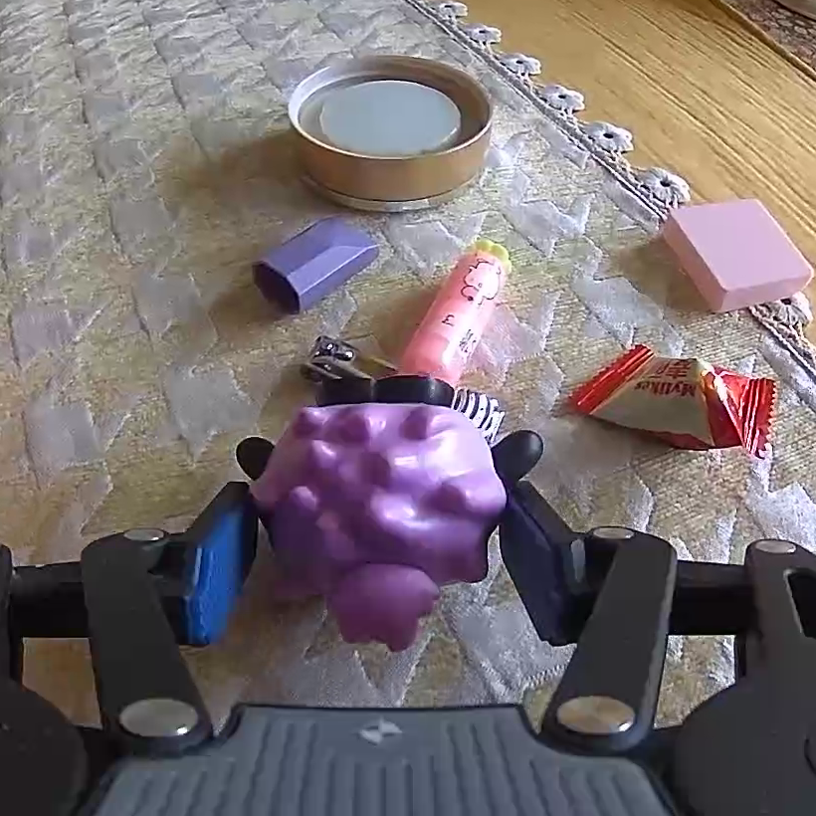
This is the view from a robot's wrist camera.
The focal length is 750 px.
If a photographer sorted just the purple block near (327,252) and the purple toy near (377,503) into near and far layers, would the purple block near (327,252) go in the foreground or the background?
the background
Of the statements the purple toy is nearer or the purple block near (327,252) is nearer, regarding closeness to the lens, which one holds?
the purple toy is nearer
